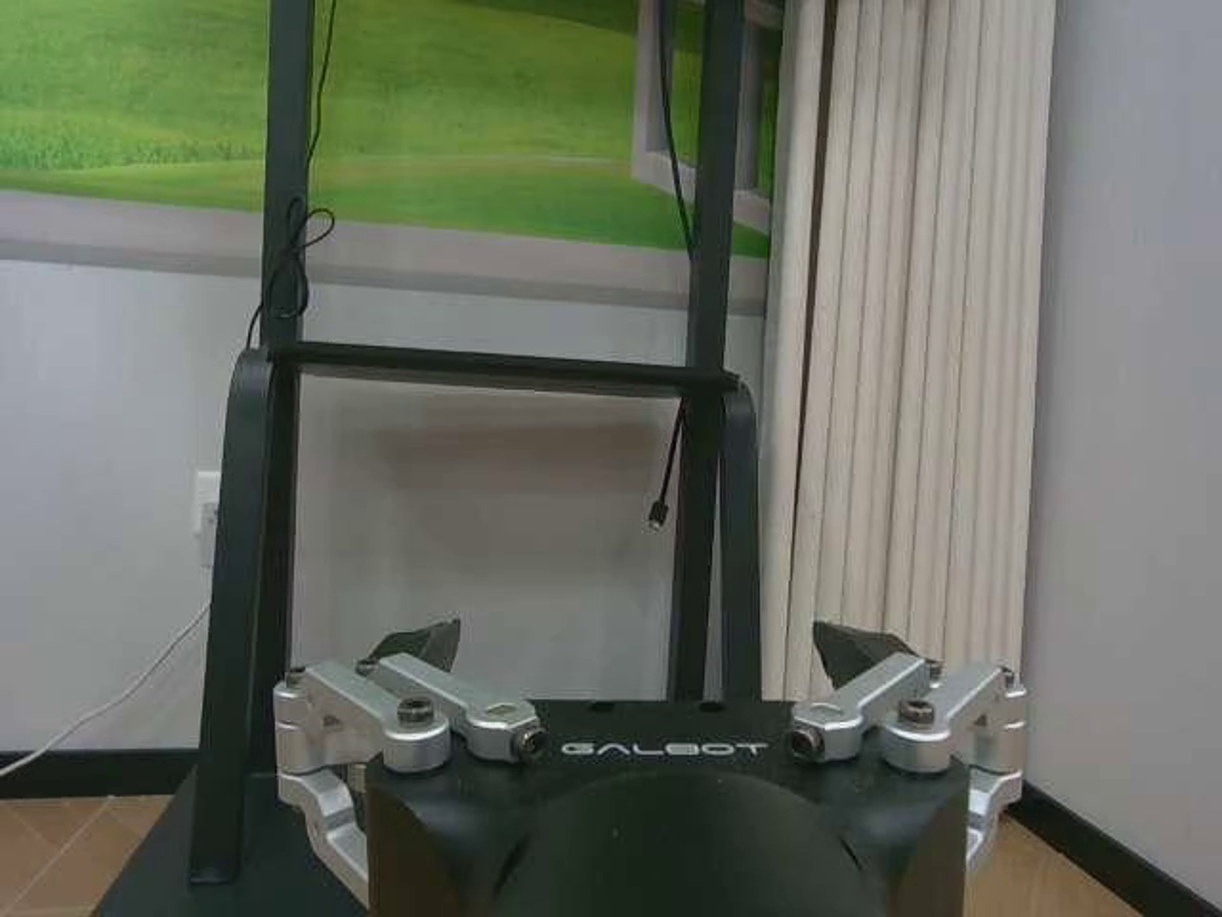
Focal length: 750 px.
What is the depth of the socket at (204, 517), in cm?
97.7
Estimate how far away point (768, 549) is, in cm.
96.3
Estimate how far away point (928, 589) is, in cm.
98.5
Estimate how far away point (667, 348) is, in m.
1.060
